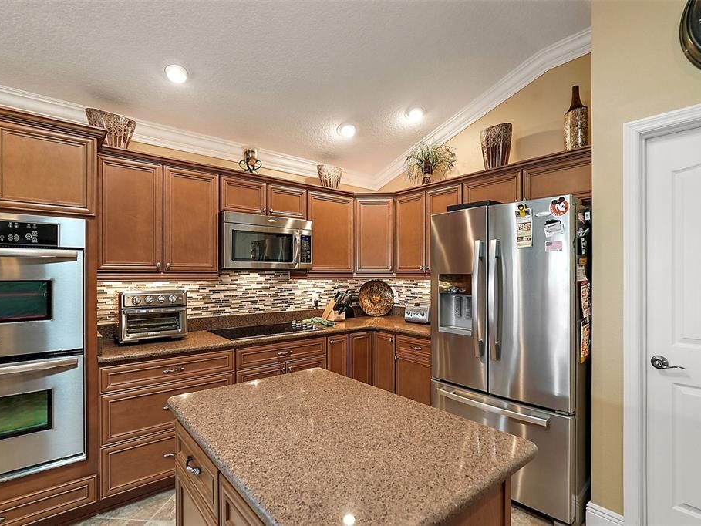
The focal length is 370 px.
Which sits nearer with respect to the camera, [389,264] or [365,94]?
[365,94]

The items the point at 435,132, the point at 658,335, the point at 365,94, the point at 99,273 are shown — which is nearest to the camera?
the point at 658,335

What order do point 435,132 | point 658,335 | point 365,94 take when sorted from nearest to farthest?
1. point 658,335
2. point 365,94
3. point 435,132

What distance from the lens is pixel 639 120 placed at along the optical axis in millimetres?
1934

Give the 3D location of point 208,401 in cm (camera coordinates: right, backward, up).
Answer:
(-57, -150, -55)

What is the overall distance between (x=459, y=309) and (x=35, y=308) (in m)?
2.65

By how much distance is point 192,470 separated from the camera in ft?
4.26

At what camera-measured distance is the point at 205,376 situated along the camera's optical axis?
8.76 ft

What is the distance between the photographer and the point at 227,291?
3449mm

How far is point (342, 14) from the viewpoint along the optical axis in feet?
7.73

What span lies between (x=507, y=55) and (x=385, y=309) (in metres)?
2.66

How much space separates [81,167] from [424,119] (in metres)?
2.81

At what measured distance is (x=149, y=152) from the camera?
3.07m

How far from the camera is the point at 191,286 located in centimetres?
325

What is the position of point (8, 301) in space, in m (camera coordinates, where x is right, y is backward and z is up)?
(-1.81, -2.02, -0.20)

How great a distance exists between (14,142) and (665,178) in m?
3.46

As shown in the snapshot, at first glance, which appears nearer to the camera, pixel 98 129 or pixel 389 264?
pixel 98 129

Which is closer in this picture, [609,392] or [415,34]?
[609,392]

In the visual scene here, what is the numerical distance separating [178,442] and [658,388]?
236cm

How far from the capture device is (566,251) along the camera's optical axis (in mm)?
2088

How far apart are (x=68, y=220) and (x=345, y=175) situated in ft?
9.03

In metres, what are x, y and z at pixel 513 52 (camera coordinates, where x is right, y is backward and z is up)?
(1.30, -2.93, 1.68)

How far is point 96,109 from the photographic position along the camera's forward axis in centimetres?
259
